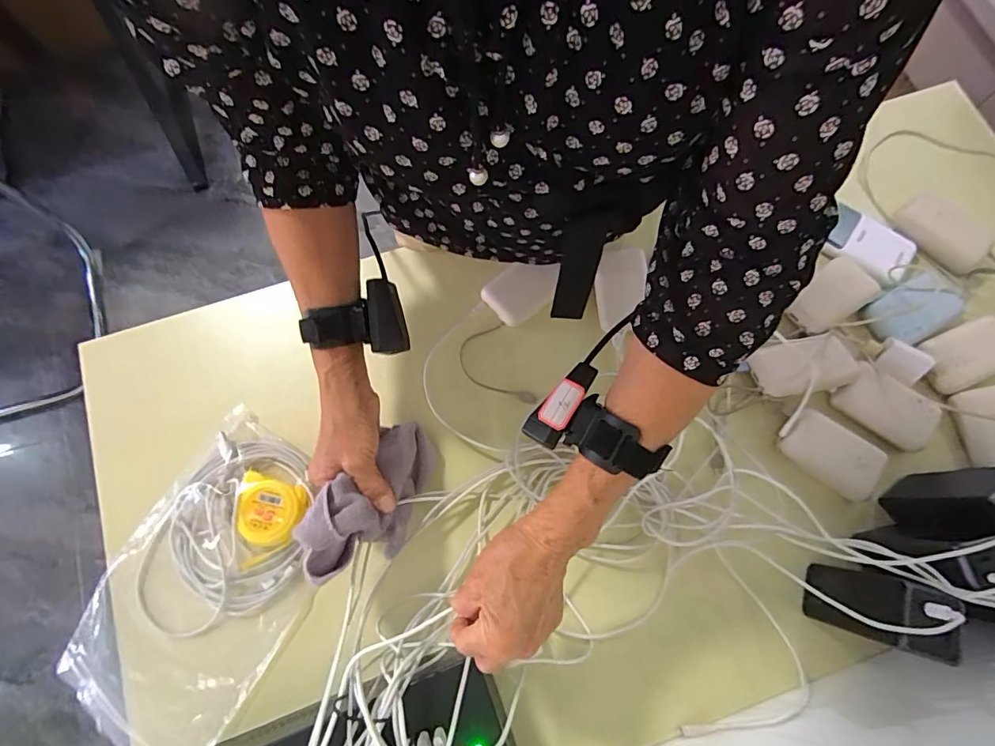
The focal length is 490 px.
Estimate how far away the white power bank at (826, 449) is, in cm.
52.5
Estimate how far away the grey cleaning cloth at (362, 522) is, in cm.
46.2
